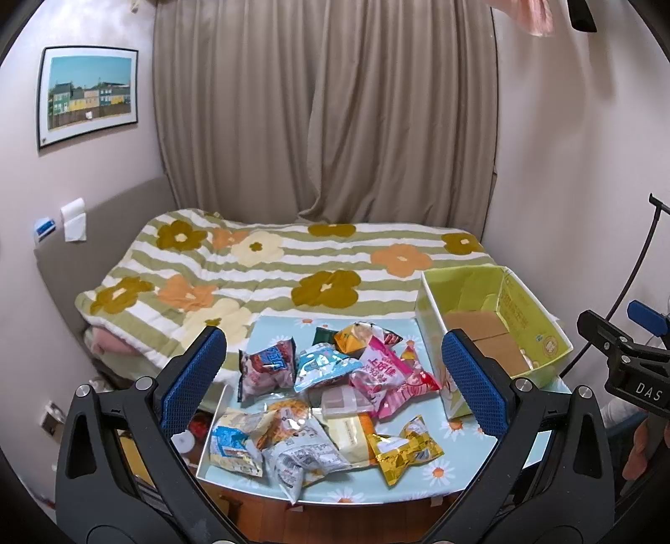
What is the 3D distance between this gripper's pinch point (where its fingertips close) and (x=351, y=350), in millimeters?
348

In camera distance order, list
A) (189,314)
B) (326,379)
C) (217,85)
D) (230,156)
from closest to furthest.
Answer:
(326,379)
(189,314)
(217,85)
(230,156)

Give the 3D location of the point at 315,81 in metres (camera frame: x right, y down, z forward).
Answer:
(-0.107, -0.911, 1.117)

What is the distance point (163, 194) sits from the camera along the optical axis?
140.6cm

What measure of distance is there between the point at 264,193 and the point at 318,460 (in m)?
1.55

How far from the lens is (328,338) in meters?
0.56

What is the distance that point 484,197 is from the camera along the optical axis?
4.954ft

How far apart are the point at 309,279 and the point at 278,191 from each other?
76.4cm

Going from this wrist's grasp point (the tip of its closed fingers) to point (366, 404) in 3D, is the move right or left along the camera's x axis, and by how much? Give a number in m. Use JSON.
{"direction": "right", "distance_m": 0.046}

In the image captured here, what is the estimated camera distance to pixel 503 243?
1363mm

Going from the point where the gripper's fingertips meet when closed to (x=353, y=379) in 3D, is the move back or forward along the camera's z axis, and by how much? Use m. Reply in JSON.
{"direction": "forward", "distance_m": 0.277}

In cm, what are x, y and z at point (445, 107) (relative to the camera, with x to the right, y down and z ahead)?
(67.0, -91.7, 129.1)

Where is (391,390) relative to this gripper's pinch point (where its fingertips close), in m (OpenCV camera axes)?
(0.093, 0.192, 0.259)

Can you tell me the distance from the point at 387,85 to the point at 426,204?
800 millimetres

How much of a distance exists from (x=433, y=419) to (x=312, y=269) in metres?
0.86

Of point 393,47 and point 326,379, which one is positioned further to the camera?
point 393,47

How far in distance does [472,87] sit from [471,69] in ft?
0.43

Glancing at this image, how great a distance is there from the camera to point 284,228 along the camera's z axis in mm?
1459

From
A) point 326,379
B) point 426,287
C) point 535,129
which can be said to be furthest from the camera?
point 535,129

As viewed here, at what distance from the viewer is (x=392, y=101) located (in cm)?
126.2

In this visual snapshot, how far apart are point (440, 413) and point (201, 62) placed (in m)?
1.90

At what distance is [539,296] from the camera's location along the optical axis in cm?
100.6

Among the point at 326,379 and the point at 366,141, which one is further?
the point at 366,141

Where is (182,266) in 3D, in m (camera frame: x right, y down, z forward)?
(-0.723, 0.046, 1.056)

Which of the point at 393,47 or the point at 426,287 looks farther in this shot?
the point at 393,47

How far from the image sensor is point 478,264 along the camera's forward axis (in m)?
1.15

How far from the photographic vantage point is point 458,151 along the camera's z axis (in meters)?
1.46
